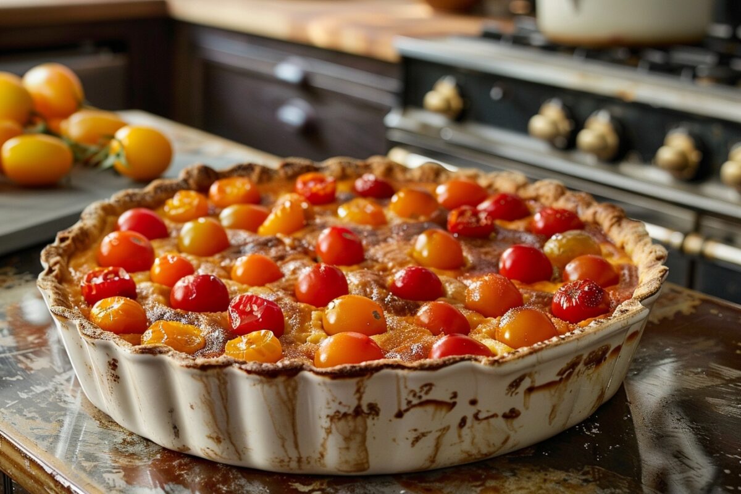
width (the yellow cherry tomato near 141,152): 34 mm.
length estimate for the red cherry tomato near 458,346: 25 mm.
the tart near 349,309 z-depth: 617 mm.
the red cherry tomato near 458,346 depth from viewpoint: 573 mm.
